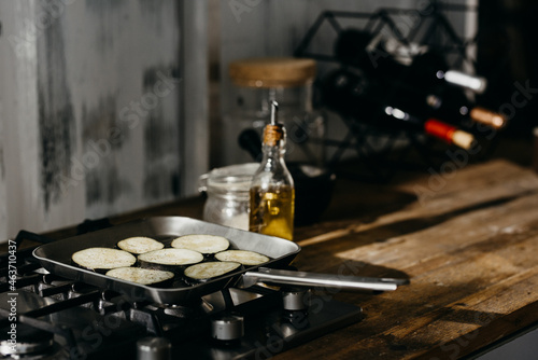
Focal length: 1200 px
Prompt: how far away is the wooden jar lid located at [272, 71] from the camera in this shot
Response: approximately 1.84m

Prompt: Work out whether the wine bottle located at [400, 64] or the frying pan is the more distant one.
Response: the wine bottle

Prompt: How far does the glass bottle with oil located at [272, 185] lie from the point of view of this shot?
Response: approximately 1.54m

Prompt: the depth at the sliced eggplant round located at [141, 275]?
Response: approximately 1.32m

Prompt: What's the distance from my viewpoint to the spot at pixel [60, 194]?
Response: approximately 1.77m

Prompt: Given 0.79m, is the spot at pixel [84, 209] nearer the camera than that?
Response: no

